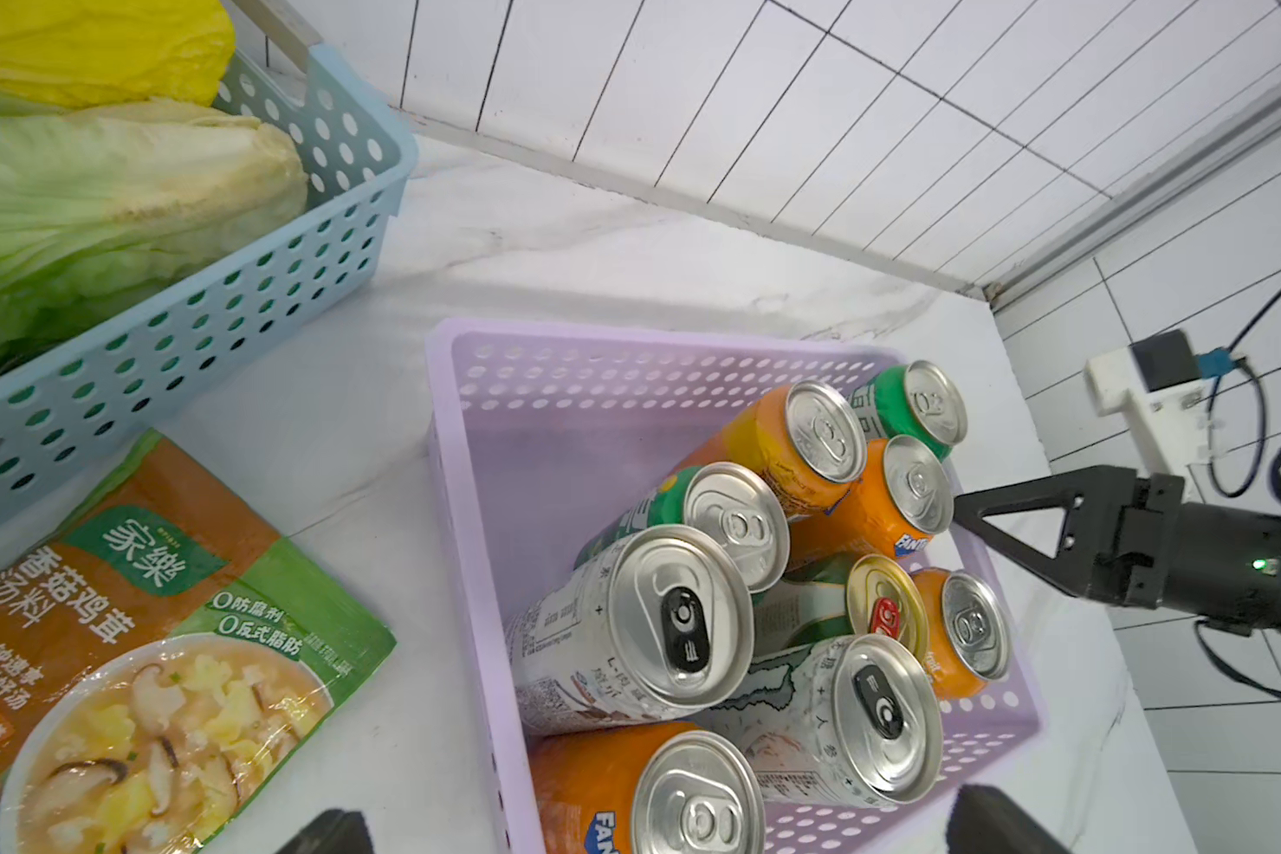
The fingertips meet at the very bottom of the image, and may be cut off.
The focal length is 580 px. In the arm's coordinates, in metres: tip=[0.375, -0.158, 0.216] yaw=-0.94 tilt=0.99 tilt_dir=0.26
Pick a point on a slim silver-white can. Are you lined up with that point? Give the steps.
Slim silver-white can: at (629, 645)
Where the gripper would land, going straight down: (403, 799)
Error right in the picture ~ 0.032 m
Error up in the picture ~ 0.041 m
Picture right, in the arm's axes = (cos(yaw), sin(yaw)) = (cos(-0.94), sin(-0.94)) = (0.590, -0.808)
Picture up, in the arm's axes = (-sin(yaw), cos(yaw)) = (0.808, 0.590)
Move = error right * picture right + error up * picture up = 0.032 * (0.590, -0.808) + 0.041 * (0.808, 0.590) = (0.052, -0.002) m
Target = tip + move = (0.375, -0.158) + (0.052, -0.002) = (0.427, -0.160) m
Distance to move = sqrt(0.052**2 + (-0.002)**2) = 0.052 m
Lined up (within 0.02 m)? 0.052 >= 0.02, so no
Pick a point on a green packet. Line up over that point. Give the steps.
Green packet: at (17, 765)
Where the gripper would land, going straight down: (403, 799)
Error right in the picture ~ -0.127 m
Error up in the picture ~ 0.011 m
Picture right, in the arm's axes = (cos(yaw), sin(yaw)) = (cos(-0.94), sin(-0.94)) = (0.590, -0.808)
Picture up, in the arm's axes = (-sin(yaw), cos(yaw)) = (0.808, 0.590)
Move = error right * picture right + error up * picture up = -0.127 * (0.590, -0.808) + 0.011 * (0.808, 0.590) = (-0.066, 0.109) m
Target = tip + move = (0.375, -0.158) + (-0.066, 0.109) = (0.309, -0.049) m
Distance to move = sqrt((-0.066)**2 + 0.109**2) = 0.127 m
Lined up before the move (within 0.02 m)? 0.127 >= 0.02, so no
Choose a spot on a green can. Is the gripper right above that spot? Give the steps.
Green can: at (912, 397)
Where the gripper would land, going straight down: (403, 799)
Error right in the picture ~ 0.229 m
Error up in the picture ~ 0.196 m
Picture right, in the arm's axes = (cos(yaw), sin(yaw)) = (cos(-0.94), sin(-0.94)) = (0.590, -0.808)
Picture up, in the arm's axes = (-sin(yaw), cos(yaw)) = (0.808, 0.590)
Move = error right * picture right + error up * picture up = 0.229 * (0.590, -0.808) + 0.196 * (0.808, 0.590) = (0.293, -0.069) m
Target = tip + move = (0.375, -0.158) + (0.293, -0.069) = (0.668, -0.227) m
Distance to move = sqrt(0.293**2 + (-0.069)**2) = 0.301 m
Lined up (within 0.02 m)? 0.301 >= 0.02, so no
